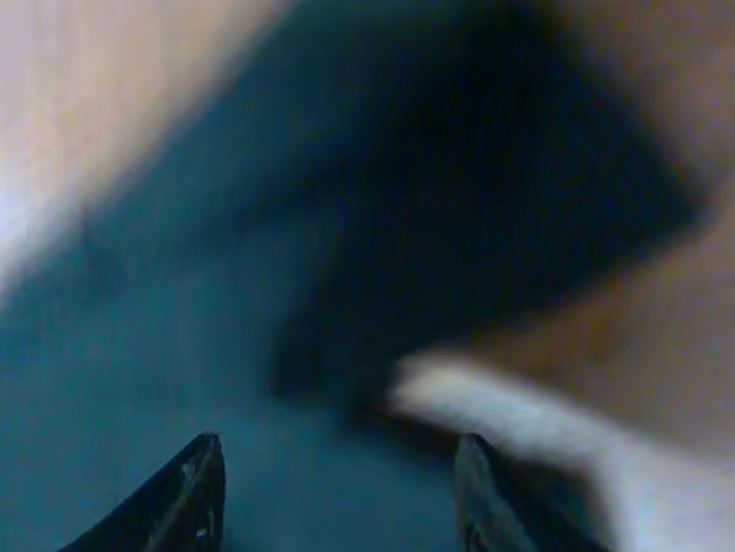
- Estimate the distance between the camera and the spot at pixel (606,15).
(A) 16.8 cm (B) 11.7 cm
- B
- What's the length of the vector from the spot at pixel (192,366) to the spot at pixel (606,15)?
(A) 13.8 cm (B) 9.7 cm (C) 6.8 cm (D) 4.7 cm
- A
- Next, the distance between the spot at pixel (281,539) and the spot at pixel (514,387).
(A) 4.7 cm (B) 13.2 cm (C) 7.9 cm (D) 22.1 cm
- C
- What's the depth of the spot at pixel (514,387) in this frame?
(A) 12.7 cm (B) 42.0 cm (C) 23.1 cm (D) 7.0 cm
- A
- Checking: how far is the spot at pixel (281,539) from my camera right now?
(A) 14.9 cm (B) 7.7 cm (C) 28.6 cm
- A
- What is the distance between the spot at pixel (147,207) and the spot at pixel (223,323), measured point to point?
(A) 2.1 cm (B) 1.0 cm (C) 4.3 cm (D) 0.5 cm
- C
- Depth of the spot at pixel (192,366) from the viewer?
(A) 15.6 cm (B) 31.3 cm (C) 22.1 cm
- A
